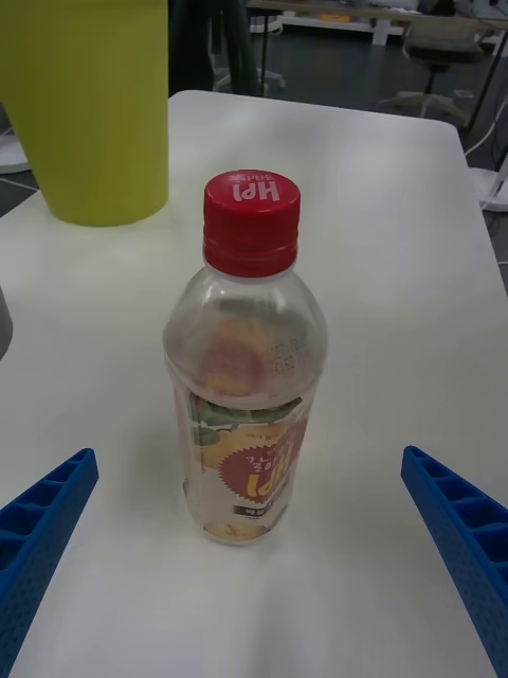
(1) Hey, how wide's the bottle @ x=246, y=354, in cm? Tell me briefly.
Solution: For the bottle @ x=246, y=354, the width is 6.2 cm.
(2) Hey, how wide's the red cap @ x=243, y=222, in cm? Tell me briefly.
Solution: For the red cap @ x=243, y=222, the width is 2.8 cm.
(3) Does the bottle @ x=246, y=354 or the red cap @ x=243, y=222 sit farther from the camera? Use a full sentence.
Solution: Ranking the bottle @ x=246, y=354 and the red cap @ x=243, y=222 by depth, the farther comes out as the bottle.
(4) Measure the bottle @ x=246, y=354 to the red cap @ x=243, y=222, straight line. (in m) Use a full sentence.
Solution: A straight line from the bottle @ x=246, y=354 to the red cap @ x=243, y=222 would be 0.045 m long.
